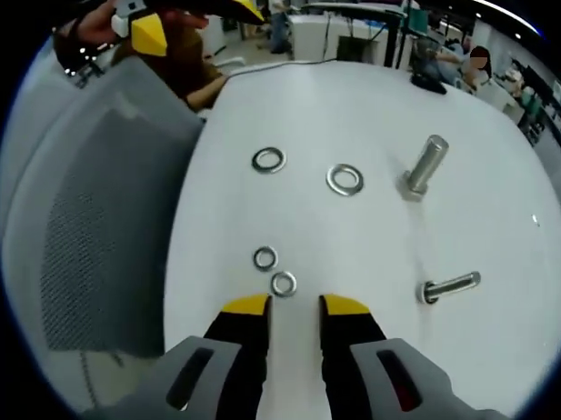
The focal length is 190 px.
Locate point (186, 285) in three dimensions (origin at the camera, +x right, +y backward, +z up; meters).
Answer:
(-0.079, -0.139, -0.063)

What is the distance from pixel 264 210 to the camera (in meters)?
0.166

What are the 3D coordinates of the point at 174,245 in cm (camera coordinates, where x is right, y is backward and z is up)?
(-9.9, -15.9, -3.3)

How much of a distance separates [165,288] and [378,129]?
11.58 inches

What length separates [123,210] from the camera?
0.472ft

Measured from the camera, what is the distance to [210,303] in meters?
0.131

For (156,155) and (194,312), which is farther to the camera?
(156,155)

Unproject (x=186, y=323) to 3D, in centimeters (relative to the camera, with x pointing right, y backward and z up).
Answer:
(-7.6, -12.3, -9.0)

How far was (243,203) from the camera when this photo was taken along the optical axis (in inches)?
6.79

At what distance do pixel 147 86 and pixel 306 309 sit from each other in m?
0.293

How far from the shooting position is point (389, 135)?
20.3cm

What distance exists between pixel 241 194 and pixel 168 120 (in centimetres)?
15.5

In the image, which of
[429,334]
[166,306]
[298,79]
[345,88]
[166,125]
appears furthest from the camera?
[298,79]

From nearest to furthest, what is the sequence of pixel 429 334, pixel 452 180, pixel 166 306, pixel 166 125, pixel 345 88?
pixel 429 334 < pixel 166 306 < pixel 452 180 < pixel 166 125 < pixel 345 88

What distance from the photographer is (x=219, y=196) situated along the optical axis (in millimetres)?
180

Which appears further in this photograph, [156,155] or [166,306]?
[156,155]

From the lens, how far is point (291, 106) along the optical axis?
0.247 metres

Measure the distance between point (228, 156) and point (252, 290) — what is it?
14.4 cm

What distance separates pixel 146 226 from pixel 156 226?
0.014 meters

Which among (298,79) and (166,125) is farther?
(298,79)

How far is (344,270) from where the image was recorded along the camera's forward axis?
13.4 centimetres

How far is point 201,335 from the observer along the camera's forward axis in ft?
0.386

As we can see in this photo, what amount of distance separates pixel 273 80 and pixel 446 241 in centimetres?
36.7
